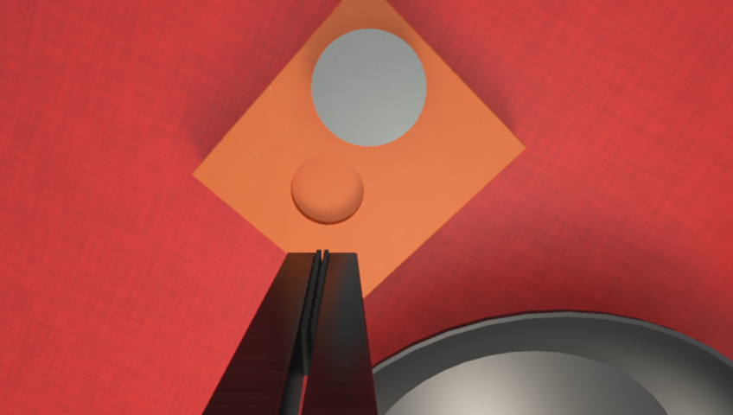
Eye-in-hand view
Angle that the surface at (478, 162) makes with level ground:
0°
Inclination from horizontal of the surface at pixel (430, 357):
28°
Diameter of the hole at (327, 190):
3 centimetres
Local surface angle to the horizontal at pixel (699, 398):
28°
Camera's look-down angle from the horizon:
71°
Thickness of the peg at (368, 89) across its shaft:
4 centimetres
